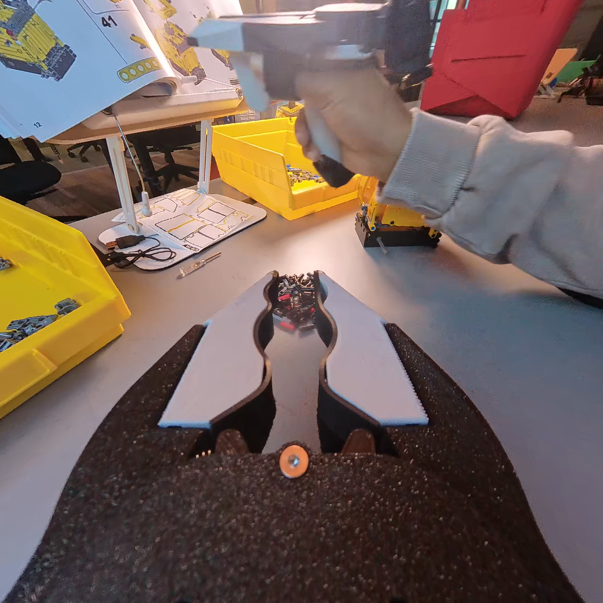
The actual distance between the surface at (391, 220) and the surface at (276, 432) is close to 28 cm.
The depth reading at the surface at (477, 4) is 71 cm.
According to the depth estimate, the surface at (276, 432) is 18 cm from the camera.
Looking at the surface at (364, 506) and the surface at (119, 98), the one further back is the surface at (119, 98).
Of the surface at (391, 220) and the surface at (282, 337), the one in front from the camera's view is the surface at (282, 337).
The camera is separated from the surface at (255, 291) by 12 cm.
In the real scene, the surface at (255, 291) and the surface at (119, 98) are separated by 24 cm, point to point.
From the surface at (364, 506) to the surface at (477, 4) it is 119 cm.
